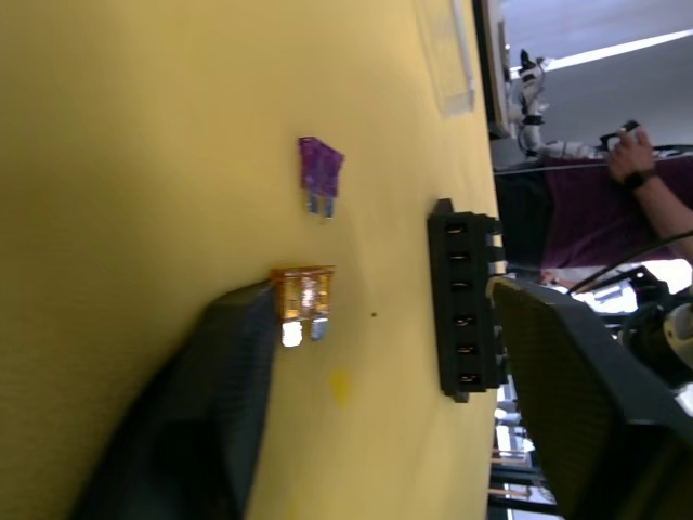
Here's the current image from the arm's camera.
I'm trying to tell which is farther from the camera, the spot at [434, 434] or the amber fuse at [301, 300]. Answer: The spot at [434, 434] is the farther one.
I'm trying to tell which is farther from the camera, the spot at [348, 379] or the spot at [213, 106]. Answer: The spot at [348, 379] is the farther one.
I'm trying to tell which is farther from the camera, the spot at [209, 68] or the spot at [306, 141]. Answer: The spot at [306, 141] is the farther one.
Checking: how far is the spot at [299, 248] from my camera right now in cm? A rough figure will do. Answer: Somewhere near 11 cm.
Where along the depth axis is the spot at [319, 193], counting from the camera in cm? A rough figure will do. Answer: It's about 12 cm away.
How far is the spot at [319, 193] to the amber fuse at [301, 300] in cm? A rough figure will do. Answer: Around 3 cm.
